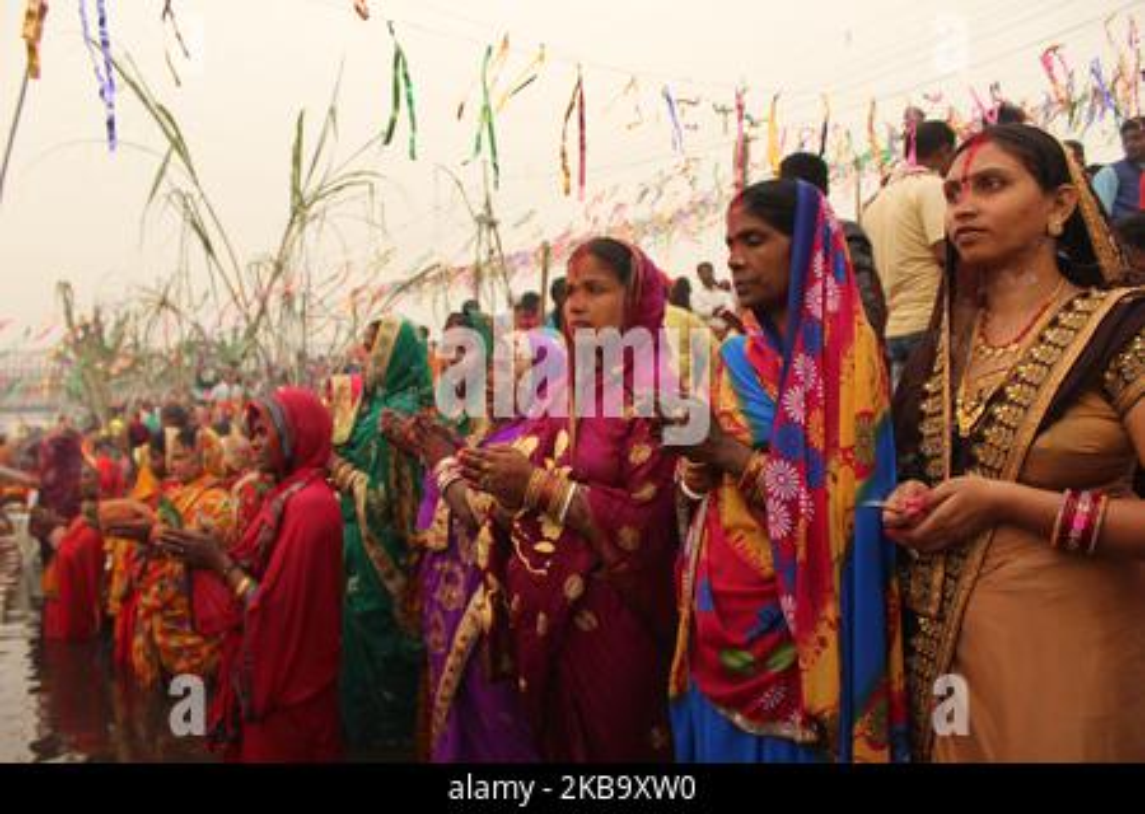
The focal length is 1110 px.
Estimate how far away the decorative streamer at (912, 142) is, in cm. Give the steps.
Edge pixels: (918, 114), (909, 164)
Actual span ≈ 21.9 cm
Span in the image = sqrt((918 - 909)^2 + (164 - 114)^2) = 51 px
Distance = focal length * actual span / span in the image = 1110 * 21.9 / 51 = 476.6 cm
